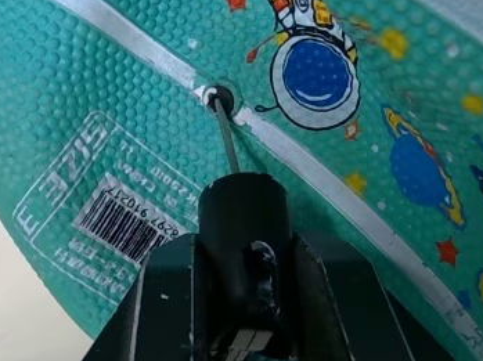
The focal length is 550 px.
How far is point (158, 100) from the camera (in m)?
0.118
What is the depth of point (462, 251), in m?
0.089
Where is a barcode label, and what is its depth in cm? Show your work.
Location: (116, 217)
Opposite edges: (114, 248), (146, 201)
Size in pixels = √((146 - 114)² + (248 - 201)²) = 57 px
True size ≈ 1.3 cm
Depth = focal length × true size / size in pixels = 550 × 1.3 / 57 = 12.5 cm
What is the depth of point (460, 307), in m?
0.093
